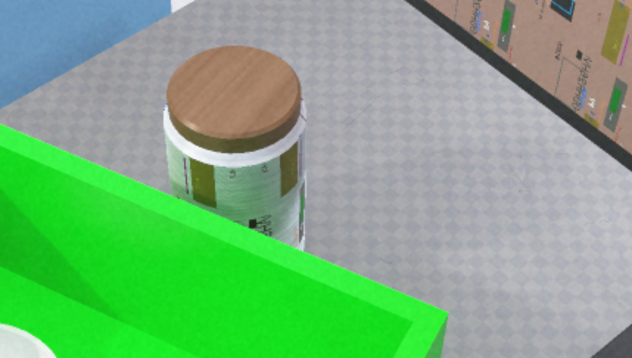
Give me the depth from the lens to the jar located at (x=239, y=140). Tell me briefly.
61.2 centimetres or so.
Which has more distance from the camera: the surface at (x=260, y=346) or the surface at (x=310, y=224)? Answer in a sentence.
The surface at (x=310, y=224) is further away.
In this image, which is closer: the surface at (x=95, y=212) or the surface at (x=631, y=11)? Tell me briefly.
The surface at (x=631, y=11), I think.
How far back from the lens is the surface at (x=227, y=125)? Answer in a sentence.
That's 61.4 centimetres.
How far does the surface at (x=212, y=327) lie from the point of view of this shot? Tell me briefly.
Approximately 64.4 centimetres.
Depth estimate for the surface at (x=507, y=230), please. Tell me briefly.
Maybe 74.7 centimetres.
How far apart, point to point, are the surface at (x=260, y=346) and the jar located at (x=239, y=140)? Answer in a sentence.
My estimate is 11.1 centimetres.
